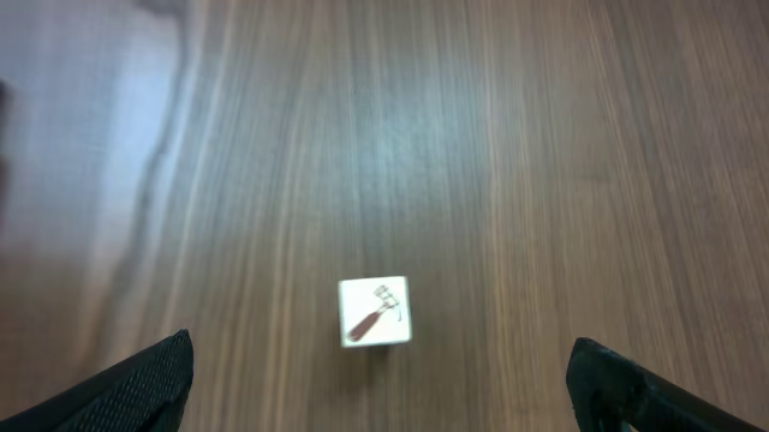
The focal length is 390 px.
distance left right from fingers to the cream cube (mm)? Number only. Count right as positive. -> -3
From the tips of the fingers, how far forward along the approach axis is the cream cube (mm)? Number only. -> 68
